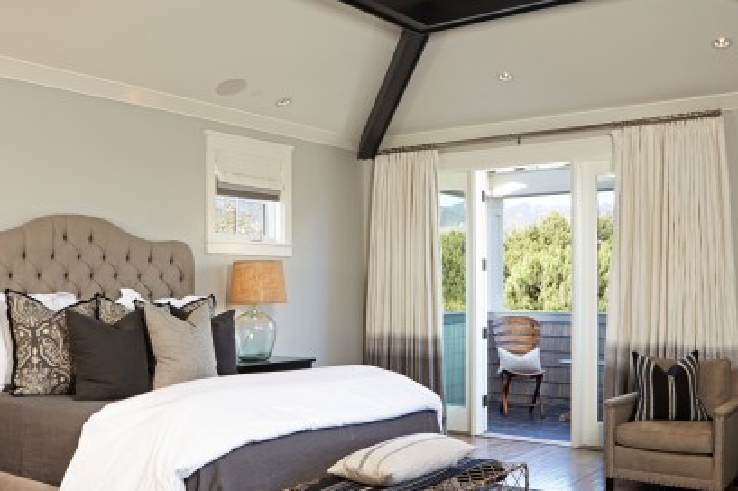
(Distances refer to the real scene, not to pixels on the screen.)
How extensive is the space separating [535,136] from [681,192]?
1266 millimetres

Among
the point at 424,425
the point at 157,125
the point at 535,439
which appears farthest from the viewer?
the point at 535,439

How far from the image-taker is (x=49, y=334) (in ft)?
14.2

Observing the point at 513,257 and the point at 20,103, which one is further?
the point at 513,257

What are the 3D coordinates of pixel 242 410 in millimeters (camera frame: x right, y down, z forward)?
(-512, 668, 3399)

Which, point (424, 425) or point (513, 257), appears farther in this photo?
point (513, 257)

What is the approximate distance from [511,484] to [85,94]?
11.9 ft

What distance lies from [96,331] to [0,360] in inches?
25.6

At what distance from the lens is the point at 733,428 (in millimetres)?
5050

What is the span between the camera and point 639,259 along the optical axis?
6142mm

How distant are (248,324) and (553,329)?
3.80 meters

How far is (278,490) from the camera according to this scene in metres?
3.39

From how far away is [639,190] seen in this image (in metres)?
6.18

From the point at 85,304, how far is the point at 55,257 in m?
0.51

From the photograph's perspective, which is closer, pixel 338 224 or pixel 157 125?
pixel 157 125

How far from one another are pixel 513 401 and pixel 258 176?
3795 millimetres

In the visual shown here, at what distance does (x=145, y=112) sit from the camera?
5720 millimetres

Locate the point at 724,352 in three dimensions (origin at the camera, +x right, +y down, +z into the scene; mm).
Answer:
(2349, 715, 5798)

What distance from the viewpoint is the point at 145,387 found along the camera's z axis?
13.6 feet

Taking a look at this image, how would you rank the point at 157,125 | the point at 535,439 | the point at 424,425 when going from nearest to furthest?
the point at 424,425 < the point at 157,125 < the point at 535,439

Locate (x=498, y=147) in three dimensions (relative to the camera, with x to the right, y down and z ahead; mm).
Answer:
(1046, -795, 7018)

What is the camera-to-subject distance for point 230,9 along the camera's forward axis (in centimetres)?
515

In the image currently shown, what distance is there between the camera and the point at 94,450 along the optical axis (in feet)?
11.0
